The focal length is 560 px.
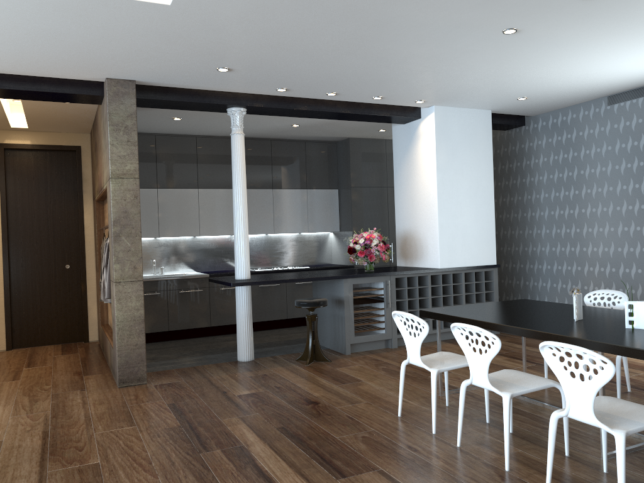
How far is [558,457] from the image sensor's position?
339 centimetres

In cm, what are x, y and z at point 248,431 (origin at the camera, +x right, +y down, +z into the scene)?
(-53, 138, 405)

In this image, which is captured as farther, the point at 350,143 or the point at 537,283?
the point at 350,143

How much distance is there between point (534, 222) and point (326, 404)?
4771 millimetres

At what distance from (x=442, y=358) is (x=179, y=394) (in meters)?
2.43

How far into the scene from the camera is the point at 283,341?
7496 millimetres

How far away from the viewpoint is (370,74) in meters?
5.58

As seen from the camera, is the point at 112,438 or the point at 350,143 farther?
the point at 350,143

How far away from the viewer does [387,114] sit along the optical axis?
707 centimetres

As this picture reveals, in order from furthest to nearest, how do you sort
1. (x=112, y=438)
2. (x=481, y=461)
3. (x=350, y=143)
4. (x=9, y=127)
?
(x=350, y=143) → (x=9, y=127) → (x=112, y=438) → (x=481, y=461)

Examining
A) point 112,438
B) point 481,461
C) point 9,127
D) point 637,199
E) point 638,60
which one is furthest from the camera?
point 9,127

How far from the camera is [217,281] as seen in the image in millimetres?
6396

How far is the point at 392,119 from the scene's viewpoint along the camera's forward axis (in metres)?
7.28

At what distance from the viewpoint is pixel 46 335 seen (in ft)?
25.7

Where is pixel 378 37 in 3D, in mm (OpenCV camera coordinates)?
(463, -1661, 4539)

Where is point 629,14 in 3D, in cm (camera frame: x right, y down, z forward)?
(233, -172, 423)

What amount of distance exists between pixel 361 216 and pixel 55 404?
18.1ft

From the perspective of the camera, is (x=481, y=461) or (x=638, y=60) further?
(x=638, y=60)

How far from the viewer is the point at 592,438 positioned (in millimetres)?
3670

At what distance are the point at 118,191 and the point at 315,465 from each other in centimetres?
335

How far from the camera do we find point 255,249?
9.20 m

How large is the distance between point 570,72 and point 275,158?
462 centimetres

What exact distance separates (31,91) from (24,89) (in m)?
0.07
